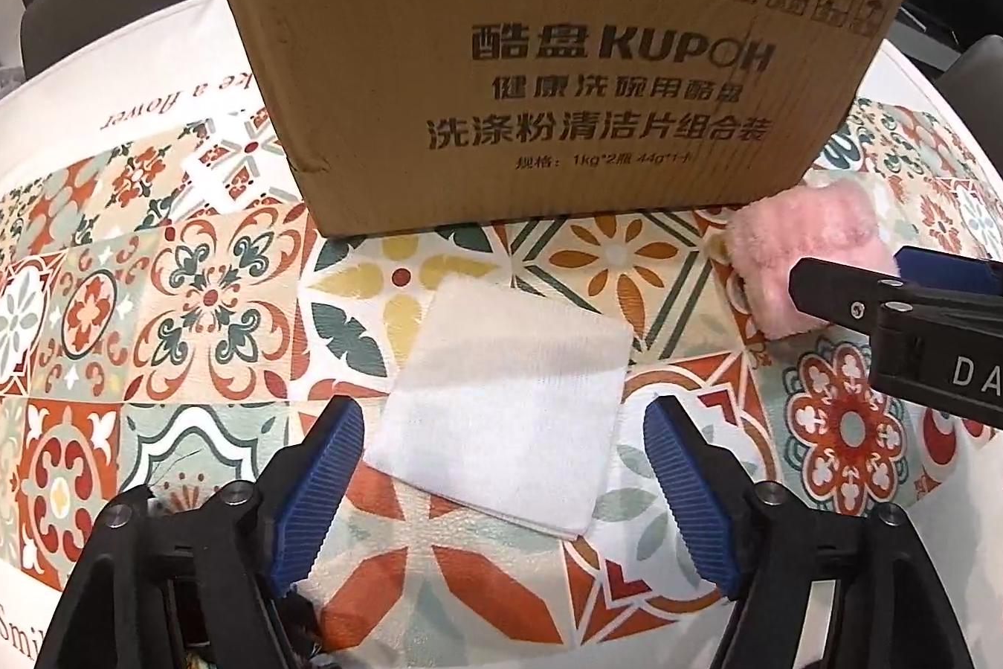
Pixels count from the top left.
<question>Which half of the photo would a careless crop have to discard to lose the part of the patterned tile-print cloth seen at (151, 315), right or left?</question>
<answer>Left.</answer>
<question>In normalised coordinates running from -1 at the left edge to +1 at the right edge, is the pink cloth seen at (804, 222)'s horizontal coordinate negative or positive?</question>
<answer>Positive.</answer>
